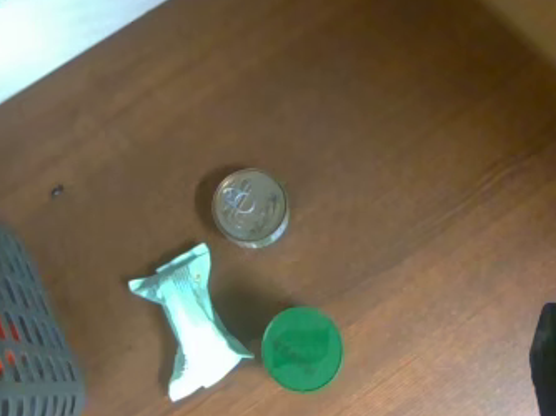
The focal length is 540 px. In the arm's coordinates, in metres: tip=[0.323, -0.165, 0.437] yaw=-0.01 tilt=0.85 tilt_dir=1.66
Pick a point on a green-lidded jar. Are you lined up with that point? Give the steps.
Green-lidded jar: at (303, 336)
Spot straight below the gripper: (311, 361)
Error right in the image ~ -0.006 m
Error up in the image ~ 0.018 m
Image right, in the arm's axes = (cos(yaw), sin(yaw)) = (cos(-0.01), sin(-0.01)) = (1.000, -0.010)
Image up, in the arm's axes = (-sin(yaw), cos(yaw)) = (0.010, 1.000)
Move = error right * image right + error up * image up = -0.006 * (1.000, -0.010) + 0.018 * (0.010, 1.000) = (-0.006, 0.018) m
New position = tip + move = (0.323, -0.165) + (-0.006, 0.018) = (0.317, -0.147) m
Distance to move = sqrt((-0.006)**2 + 0.018**2) = 0.019 m
Lined up (within 0.02 m)? 0.019 < 0.02, so yes
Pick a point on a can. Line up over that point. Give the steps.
Can: at (252, 208)
Spot straight below the gripper: (311, 361)
Error right in the image ~ -0.056 m
Error up in the image ~ 0.140 m
Image right, in the arm's axes = (cos(yaw), sin(yaw)) = (cos(-0.01), sin(-0.01)) = (1.000, -0.010)
Image up, in the arm's axes = (-sin(yaw), cos(yaw)) = (0.010, 1.000)
Move = error right * image right + error up * image up = -0.056 * (1.000, -0.010) + 0.140 * (0.010, 1.000) = (-0.055, 0.141) m
New position = tip + move = (0.323, -0.165) + (-0.055, 0.141) = (0.268, -0.024) m
Distance to move = sqrt((-0.055)**2 + 0.141**2) = 0.151 m
Lined up already (within 0.02 m)? 0.151 >= 0.02, so no
